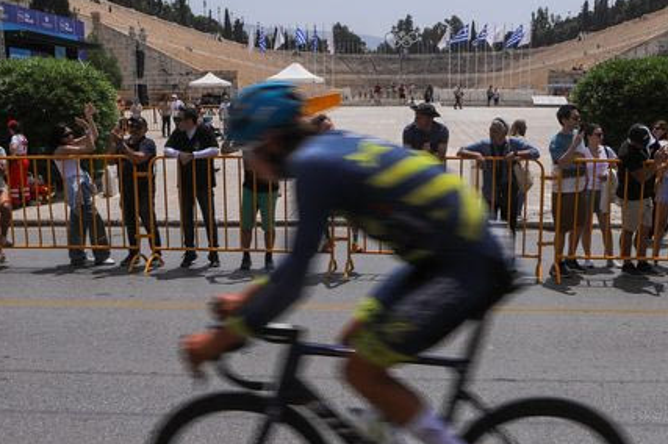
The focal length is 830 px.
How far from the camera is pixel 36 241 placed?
1214 centimetres

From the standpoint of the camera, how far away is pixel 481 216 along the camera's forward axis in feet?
9.42

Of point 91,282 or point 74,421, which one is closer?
point 74,421

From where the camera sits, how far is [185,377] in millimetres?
5631

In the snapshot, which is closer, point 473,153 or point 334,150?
point 334,150

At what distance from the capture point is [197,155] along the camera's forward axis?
9792mm

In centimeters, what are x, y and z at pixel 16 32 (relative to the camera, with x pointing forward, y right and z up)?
(4691, -1734, 1040)

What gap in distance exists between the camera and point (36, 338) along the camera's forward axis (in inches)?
265

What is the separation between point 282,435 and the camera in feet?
10.1

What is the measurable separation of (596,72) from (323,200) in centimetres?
1562

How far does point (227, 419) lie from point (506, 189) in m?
6.74

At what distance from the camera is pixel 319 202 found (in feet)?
9.01

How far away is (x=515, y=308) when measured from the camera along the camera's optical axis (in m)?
7.47

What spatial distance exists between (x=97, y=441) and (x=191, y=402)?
1.65 meters

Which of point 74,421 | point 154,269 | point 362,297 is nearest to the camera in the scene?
point 74,421

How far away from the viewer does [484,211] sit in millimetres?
2901

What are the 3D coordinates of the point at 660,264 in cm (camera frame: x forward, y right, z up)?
(949, 385, -51)

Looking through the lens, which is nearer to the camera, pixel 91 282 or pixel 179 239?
pixel 91 282

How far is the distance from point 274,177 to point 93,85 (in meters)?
15.7

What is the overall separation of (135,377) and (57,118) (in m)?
12.4

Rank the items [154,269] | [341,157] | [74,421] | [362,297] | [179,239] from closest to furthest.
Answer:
[341,157] < [74,421] < [362,297] < [154,269] < [179,239]

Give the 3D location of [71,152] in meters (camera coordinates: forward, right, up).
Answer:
(10.40, -3.21, 0.85)

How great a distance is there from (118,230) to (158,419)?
26.8ft
